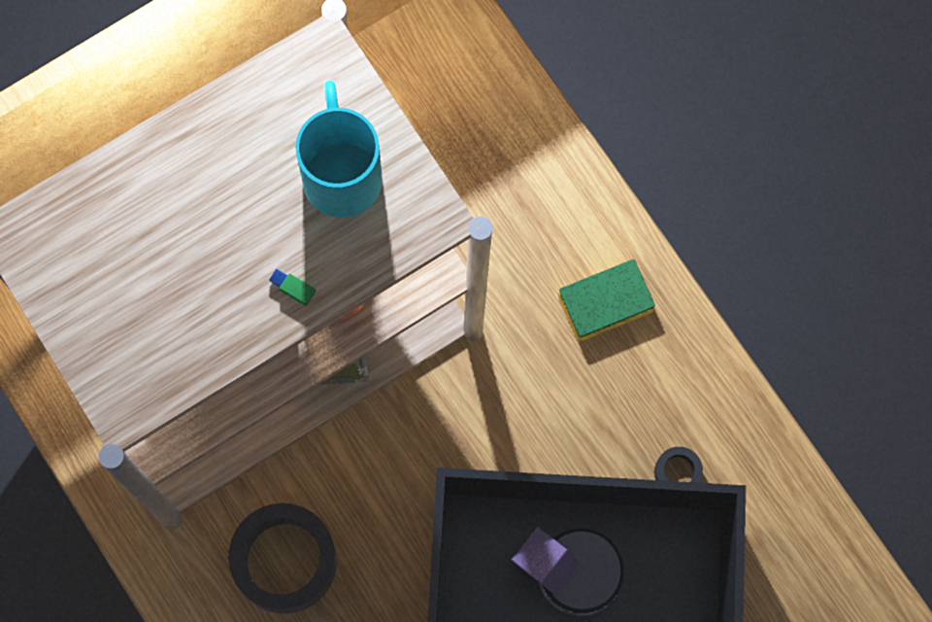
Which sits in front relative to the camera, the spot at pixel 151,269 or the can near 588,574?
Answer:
spot at pixel 151,269
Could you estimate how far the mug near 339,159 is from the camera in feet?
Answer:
5.5
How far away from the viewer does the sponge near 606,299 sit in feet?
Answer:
6.7
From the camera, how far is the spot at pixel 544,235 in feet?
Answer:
6.8
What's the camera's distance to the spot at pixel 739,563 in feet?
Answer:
6.2
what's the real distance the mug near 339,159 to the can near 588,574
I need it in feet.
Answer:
1.7
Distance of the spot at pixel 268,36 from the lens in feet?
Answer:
6.5
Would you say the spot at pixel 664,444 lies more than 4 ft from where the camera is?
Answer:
Yes.
